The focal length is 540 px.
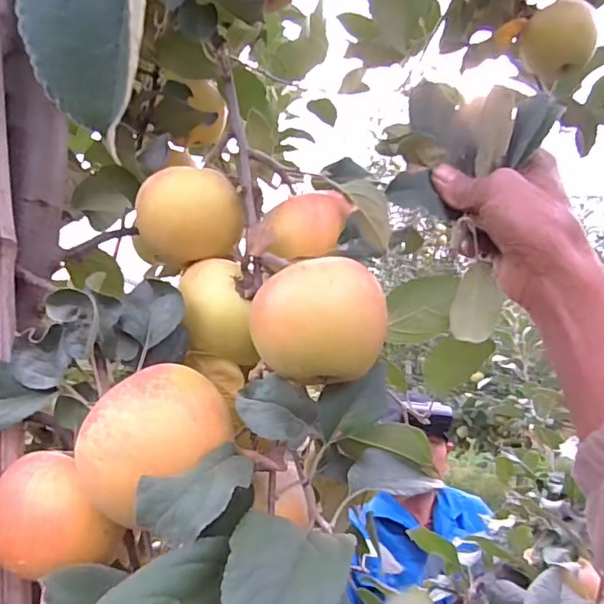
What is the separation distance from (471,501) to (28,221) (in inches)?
39.26

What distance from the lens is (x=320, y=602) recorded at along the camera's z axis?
0.215 meters

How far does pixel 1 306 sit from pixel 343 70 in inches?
22.10

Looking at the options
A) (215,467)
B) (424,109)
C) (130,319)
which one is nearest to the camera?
(215,467)

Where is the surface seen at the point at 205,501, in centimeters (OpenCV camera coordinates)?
(-4.2, 8.7, 23.6)

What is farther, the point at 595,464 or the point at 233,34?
the point at 233,34

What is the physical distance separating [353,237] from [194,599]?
0.222 m

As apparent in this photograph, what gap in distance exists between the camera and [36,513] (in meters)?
0.277

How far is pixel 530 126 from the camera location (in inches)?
12.38

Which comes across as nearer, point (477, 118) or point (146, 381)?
point (146, 381)

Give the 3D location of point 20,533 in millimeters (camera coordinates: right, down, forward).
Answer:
(-143, 118, 276)

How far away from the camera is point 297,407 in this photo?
0.297 m

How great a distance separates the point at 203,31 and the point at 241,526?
0.299 meters

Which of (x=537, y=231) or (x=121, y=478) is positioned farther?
(x=537, y=231)

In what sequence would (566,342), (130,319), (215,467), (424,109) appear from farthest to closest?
(424,109), (130,319), (566,342), (215,467)

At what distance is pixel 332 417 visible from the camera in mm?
317

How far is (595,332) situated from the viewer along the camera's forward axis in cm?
28.5

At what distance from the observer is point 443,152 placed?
355mm

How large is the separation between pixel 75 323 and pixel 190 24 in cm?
20.3

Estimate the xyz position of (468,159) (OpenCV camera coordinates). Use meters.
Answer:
(0.111, -0.095, 0.359)

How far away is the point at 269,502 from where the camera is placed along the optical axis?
0.306m

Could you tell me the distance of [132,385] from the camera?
10.90 inches

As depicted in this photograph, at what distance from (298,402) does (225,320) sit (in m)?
0.077
